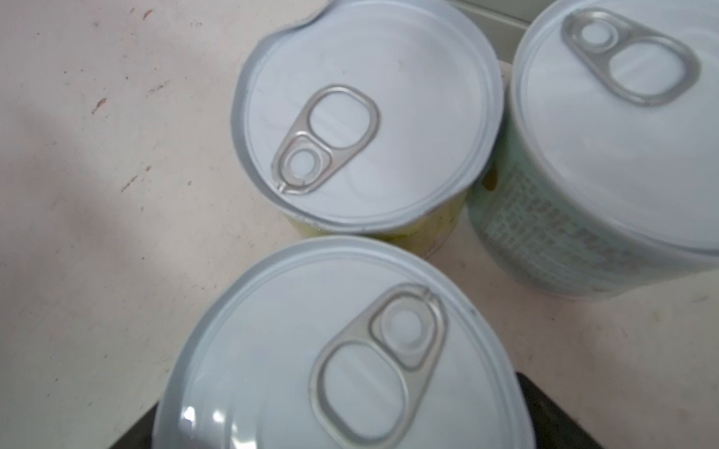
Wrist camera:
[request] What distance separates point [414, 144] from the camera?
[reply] 88 mm.
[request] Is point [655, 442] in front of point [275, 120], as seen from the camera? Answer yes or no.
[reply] No.
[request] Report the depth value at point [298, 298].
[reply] 80 mm.
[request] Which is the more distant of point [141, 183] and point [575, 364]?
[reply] Point [141, 183].
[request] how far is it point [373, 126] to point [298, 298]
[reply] 45 mm.
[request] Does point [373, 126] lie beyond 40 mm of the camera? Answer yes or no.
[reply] Yes.
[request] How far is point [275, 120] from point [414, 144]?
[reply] 40 mm.
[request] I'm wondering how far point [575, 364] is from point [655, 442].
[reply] 28 mm.
